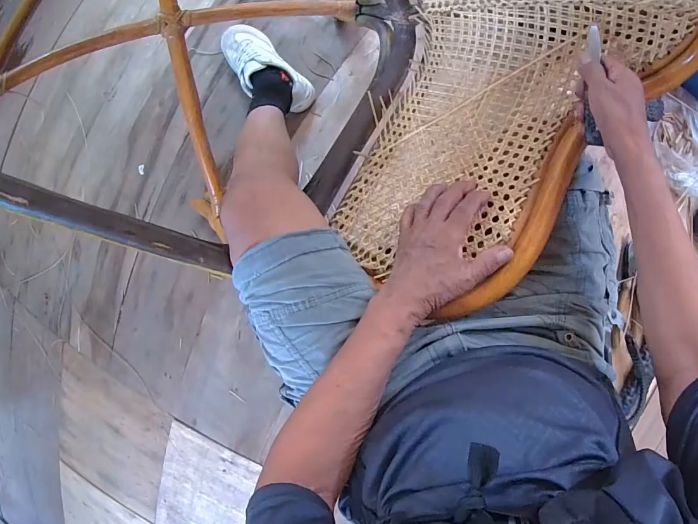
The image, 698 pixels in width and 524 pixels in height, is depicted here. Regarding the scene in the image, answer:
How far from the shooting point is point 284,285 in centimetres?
42.0

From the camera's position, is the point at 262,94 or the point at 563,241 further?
the point at 262,94

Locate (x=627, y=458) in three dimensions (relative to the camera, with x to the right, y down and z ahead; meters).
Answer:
(0.173, 0.125, 0.177)

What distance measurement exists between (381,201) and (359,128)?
12.1 cm

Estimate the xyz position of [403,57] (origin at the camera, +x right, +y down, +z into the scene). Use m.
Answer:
(0.061, -0.291, 0.496)

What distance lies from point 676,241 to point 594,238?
0.465 feet

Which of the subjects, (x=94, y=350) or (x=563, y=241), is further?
(x=94, y=350)

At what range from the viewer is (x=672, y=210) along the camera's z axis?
0.245 meters

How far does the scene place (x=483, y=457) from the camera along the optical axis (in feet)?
0.705

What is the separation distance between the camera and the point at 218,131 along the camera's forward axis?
2.601 feet

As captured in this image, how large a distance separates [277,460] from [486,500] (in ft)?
0.625

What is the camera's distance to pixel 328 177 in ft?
1.763

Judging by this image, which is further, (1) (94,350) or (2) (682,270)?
(1) (94,350)

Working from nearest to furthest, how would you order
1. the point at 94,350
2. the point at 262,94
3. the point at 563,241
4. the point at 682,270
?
the point at 682,270, the point at 563,241, the point at 262,94, the point at 94,350

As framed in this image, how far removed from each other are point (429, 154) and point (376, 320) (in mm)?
221

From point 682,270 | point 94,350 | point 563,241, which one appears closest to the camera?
point 682,270

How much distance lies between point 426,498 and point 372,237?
0.316 metres

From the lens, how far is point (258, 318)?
1.422ft

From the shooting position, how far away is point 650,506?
5.28 inches

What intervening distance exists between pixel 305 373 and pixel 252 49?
0.633 metres

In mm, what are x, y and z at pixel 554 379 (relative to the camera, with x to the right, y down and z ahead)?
(163, 94, 270)

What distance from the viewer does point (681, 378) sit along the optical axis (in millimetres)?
224

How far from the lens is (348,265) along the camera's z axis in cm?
44.6
